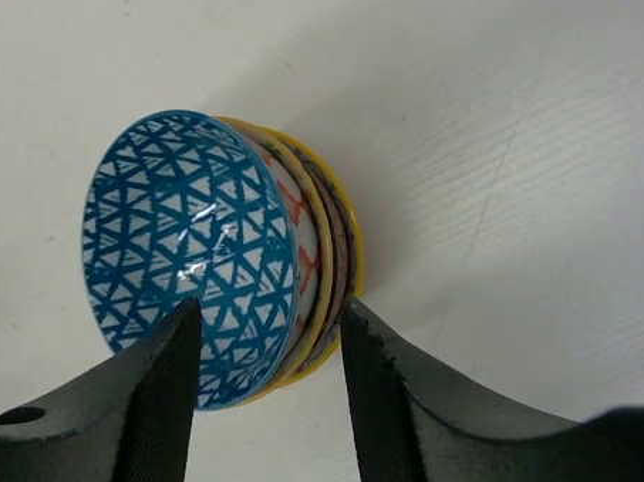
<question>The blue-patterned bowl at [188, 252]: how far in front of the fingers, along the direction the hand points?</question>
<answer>8.5 cm</answer>
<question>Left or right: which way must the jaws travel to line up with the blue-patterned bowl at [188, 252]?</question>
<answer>left</answer>
